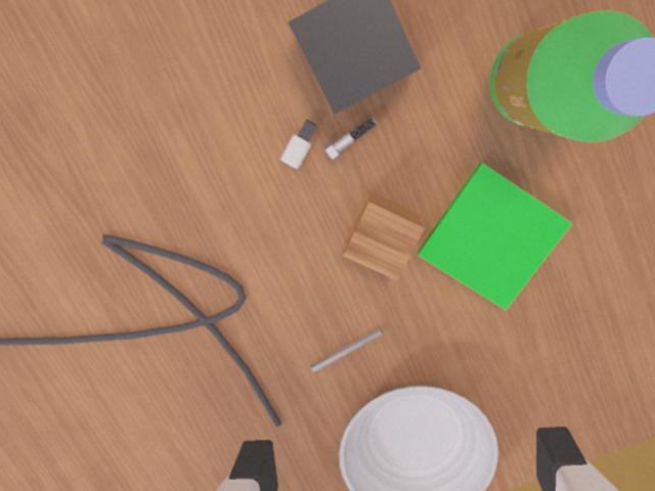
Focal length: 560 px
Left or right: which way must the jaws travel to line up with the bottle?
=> Right
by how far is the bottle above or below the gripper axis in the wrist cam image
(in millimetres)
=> Up: 98 mm
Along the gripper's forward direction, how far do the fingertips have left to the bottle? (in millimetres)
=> 131 mm
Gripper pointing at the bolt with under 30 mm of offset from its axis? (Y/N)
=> N
